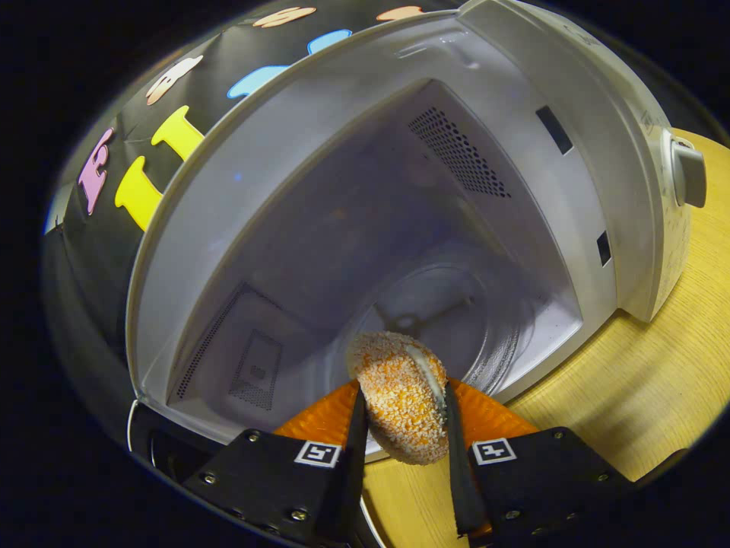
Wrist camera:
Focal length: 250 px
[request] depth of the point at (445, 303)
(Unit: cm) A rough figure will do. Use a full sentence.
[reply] The point at (445, 303) has a depth from the camera of 22 cm.
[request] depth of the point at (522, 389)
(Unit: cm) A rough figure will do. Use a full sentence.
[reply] The point at (522, 389) has a depth from the camera of 13 cm.
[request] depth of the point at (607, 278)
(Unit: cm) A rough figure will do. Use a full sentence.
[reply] The point at (607, 278) has a depth from the camera of 9 cm.
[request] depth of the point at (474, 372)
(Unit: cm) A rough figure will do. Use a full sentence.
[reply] The point at (474, 372) has a depth from the camera of 14 cm.
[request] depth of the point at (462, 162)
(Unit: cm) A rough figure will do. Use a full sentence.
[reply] The point at (462, 162) has a depth from the camera of 9 cm.
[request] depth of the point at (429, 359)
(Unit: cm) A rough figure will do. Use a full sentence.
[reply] The point at (429, 359) has a depth from the camera of 12 cm.
